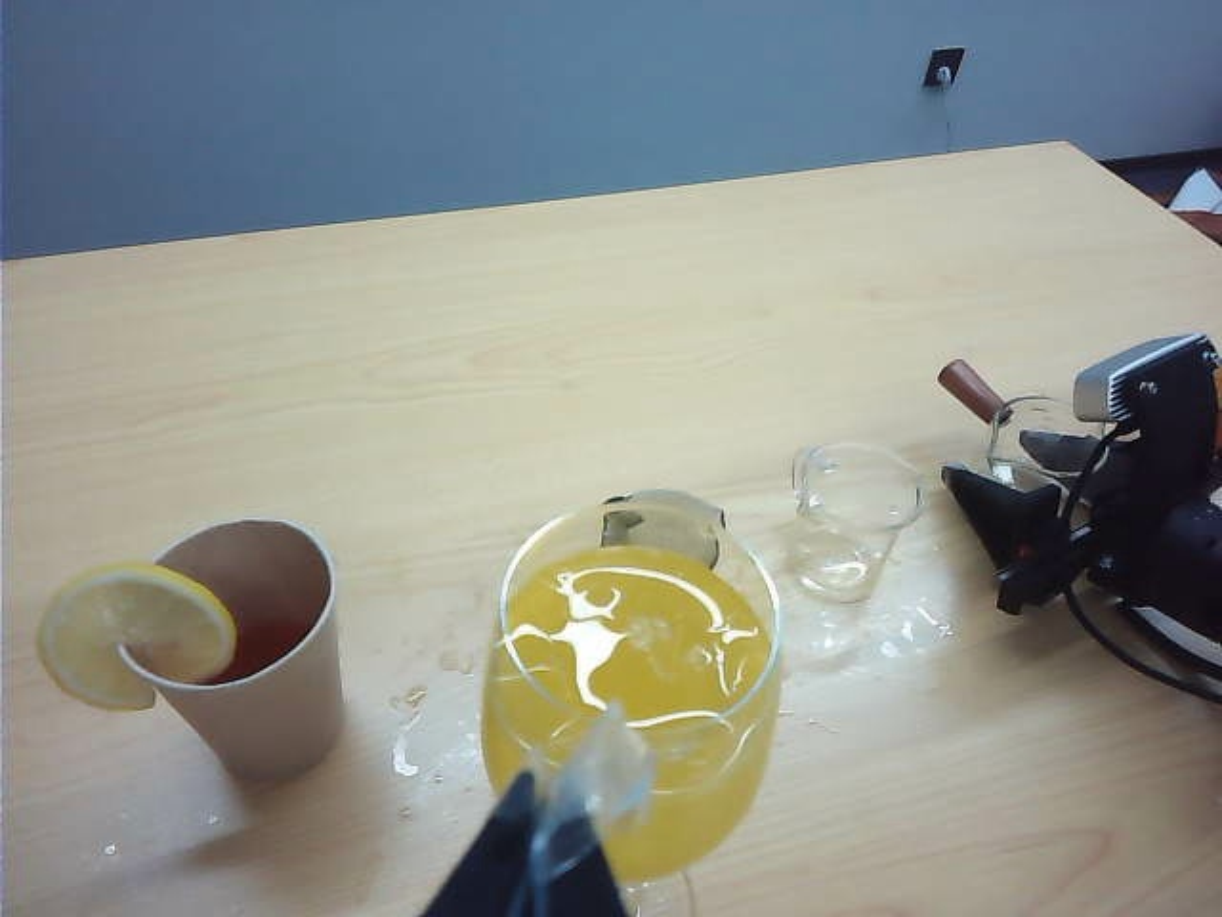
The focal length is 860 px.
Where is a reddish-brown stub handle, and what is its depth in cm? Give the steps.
Pixel: (961, 381)
Opposite edges: (946, 365), (996, 415)
Size in pixels = sqrt((996 - 946)**2 + (415 - 365)**2) = 71 px
Real size ~ 4.1 cm
Depth = focal length * real size / size in pixels = 860 * 4.1 / 71 = 49.7 cm
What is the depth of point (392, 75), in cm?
165.9
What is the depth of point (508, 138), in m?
1.822
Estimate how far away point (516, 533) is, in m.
0.471
